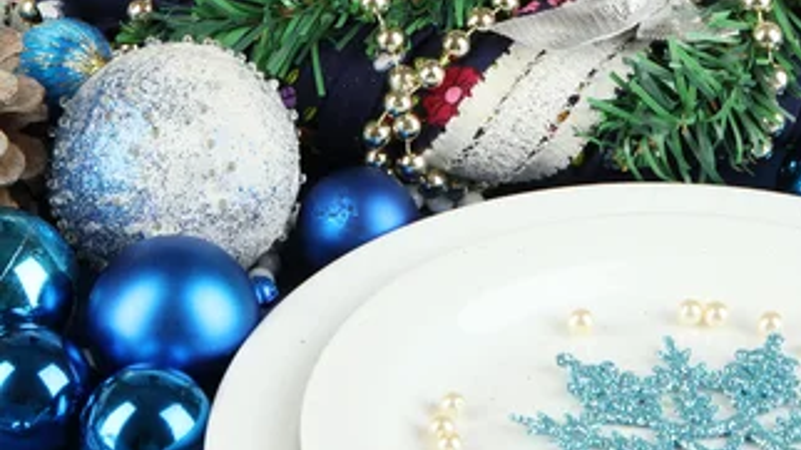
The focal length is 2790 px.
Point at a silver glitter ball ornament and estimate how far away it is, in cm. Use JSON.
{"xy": [175, 155], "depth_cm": 81.3}
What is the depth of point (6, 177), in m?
0.829
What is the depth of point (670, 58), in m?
0.855
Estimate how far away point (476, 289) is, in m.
0.783
